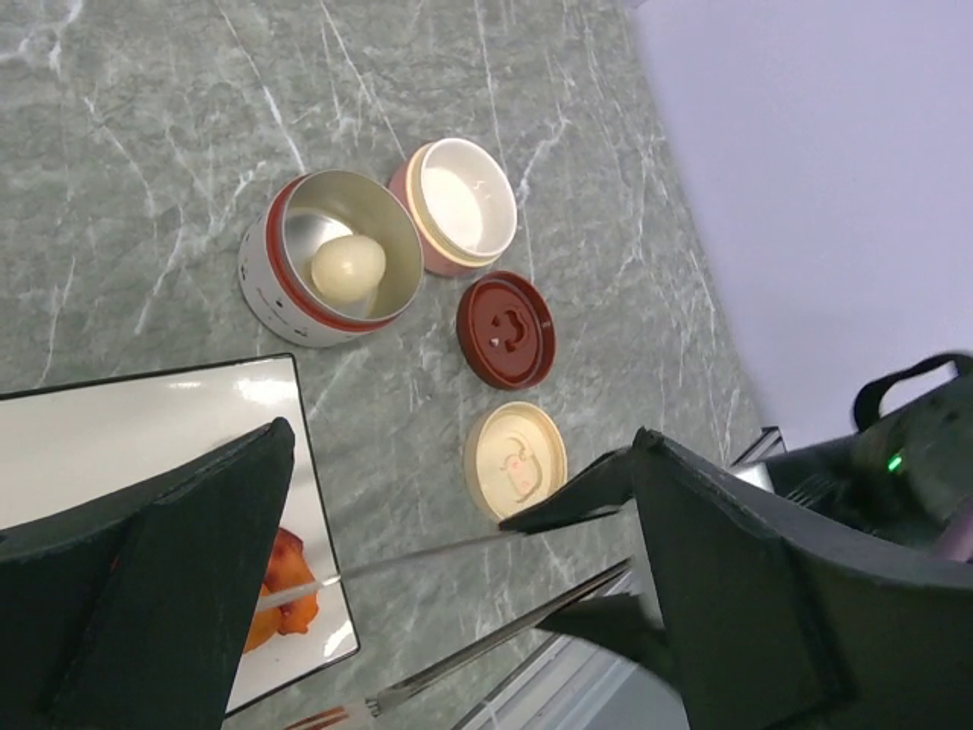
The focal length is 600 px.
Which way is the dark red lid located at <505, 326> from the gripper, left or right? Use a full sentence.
With the gripper as reference, the dark red lid located at <505, 326> sits to the right.
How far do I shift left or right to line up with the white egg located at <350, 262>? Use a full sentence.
Lining my fingers up with the white egg located at <350, 262> takes a sideways move of 0.094 meters left.
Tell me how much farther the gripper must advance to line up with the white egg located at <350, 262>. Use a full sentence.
Measured along the approach axis, the fingertips are short of the white egg located at <350, 262> by 0.249 meters.
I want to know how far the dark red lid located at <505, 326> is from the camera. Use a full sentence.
The z-distance from the camera to the dark red lid located at <505, 326> is 0.589 meters.
